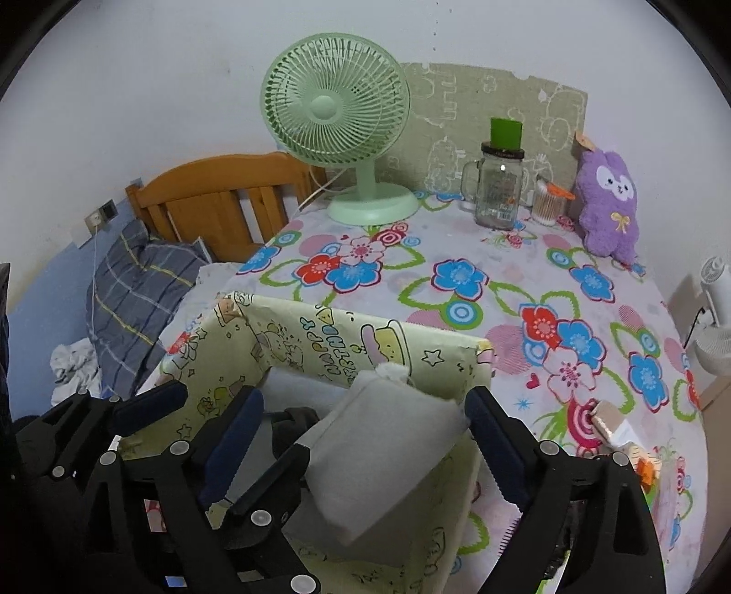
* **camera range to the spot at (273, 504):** 8.0 cm
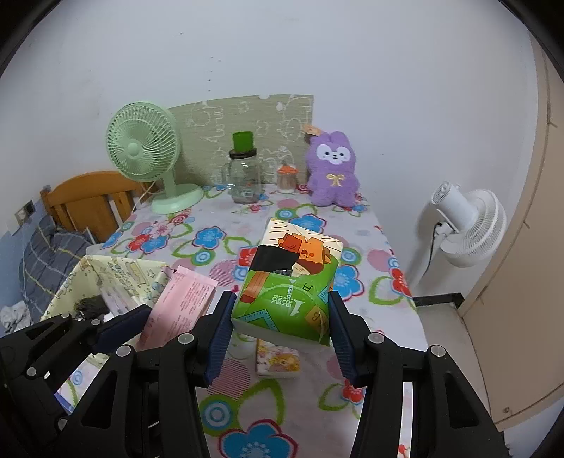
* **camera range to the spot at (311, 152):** 55.5 cm
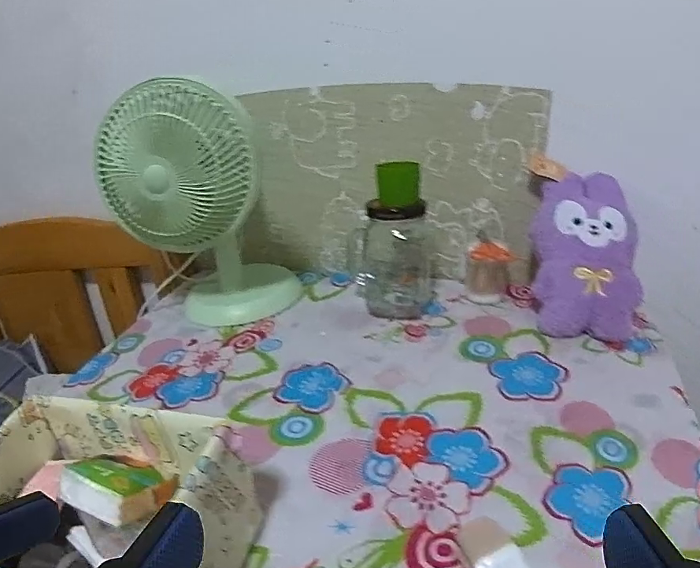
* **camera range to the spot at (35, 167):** 84.9 cm
